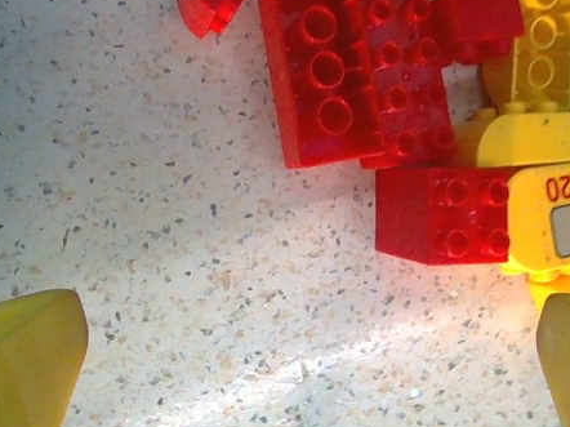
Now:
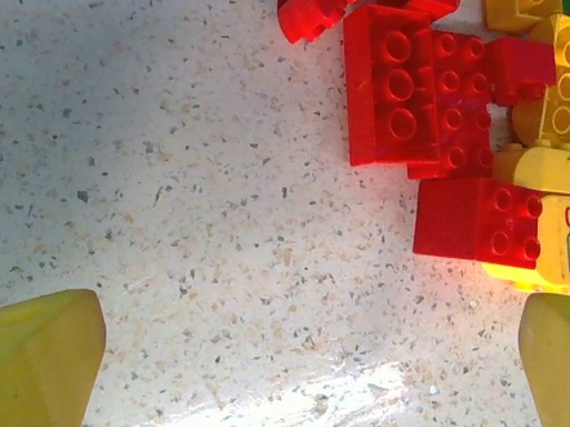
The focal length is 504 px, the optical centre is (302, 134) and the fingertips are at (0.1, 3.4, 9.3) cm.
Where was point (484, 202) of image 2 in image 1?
[436, 197]
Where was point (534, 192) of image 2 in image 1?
[501, 172]
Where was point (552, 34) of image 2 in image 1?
out of view
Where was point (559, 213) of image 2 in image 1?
[537, 188]
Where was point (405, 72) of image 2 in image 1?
[332, 53]
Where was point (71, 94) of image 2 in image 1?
out of view
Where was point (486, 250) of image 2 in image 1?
[443, 253]
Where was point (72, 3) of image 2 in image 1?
out of view
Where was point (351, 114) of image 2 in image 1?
[278, 110]
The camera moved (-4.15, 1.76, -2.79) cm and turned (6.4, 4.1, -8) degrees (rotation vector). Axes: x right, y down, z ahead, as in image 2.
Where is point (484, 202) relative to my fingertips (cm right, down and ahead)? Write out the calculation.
Same point in image 1: (436, 197)
Lens distortion: small
Without the rotation = (436, 197) rotated by (-6.4, -4.1, 8) degrees = (387, 269)
Shift in x = 387 − 484 = -97 px
Pixels from centre = 387 − 302 = 85 px
Depth = (focal length × move right − pixels from centre × move ahead) / shift = (504 × (-4.15) − 85 × (-2.79)) / (-97) = (-2091.6 − (-237.15)) / (-97) = -1854.45 / (-97) = 19.1 cm
Right of the camera = (x − centre x) × depth / focal length = (484 − 302) × 19.1 / 504 = 6.9 cm
Down from the camera = (y − centre y) × depth / focal length = (202 − 134) × 19.1 / 504 = 2.6 cm
Offset = (right, down, depth) − fingertips = (6.9, 2.6, 19.1) − (0.1, 3.4, 9.3) = (6.8, -0.8, 9.8) cm
If I closed now, would that point be between the fingertips? no
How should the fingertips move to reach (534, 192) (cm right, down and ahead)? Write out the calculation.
Same point in image 1: (501, 172)
Lens distortion: small
Without the rotation = (501, 172) rotated by (-6.4, -4.1, 8) degrees = (453, 252)
Shift in x = 453 − 534 = -81 px
Pixels from centre = 453 − 302 = 151 px
Depth = (focal length × move right − pixels from centre × move ahead) / shift = (504 × (-4.15) − 151 × (-2.79)) / (-81) = (-2091.6 − (-421.29)) / (-81) = -1670.31 / (-81) = 20.6 cm
Right of the camera = (x − centre x) × depth / focal length = (534 − 302) × 20.6 / 504 = 9.5 cm
Down from the camera = (y − centre y) × depth / focal length = (192 − 134) × 20.6 / 504 = 2.4 cm
Offset = (right, down, depth) − fingertips = (9.5, 2.4, 20.6) − (0.1, 3.4, 9.3) = (9.4, -1.0, 11.3) cm
If I closed now, would that point be between the fingertips? no
